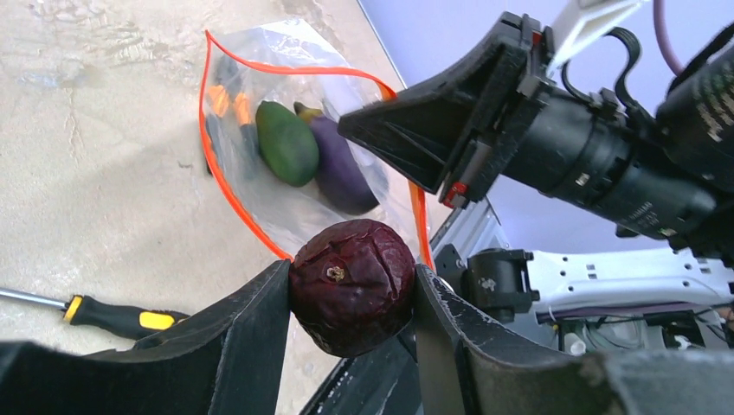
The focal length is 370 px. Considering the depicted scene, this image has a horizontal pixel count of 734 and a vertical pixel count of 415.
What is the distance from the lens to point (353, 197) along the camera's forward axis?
417 mm

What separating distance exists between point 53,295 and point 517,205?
697mm

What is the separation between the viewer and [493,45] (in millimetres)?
175

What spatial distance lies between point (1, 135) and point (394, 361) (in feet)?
1.379

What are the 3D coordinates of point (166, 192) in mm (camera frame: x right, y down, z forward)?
(-180, -15, 326)

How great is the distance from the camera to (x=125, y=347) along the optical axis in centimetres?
27.3

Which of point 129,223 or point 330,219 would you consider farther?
point 330,219

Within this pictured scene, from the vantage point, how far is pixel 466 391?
2.58 inches

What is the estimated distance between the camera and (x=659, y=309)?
40.7cm

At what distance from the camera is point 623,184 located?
193mm

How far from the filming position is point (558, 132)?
0.191m

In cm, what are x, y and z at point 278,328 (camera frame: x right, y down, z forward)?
(-2.9, 3.7, 11.5)

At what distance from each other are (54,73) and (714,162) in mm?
429

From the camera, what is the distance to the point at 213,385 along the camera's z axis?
0.068 m

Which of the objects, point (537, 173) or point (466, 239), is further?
point (466, 239)

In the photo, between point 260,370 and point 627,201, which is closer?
point 260,370

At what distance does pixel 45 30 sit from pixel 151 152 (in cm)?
11.7
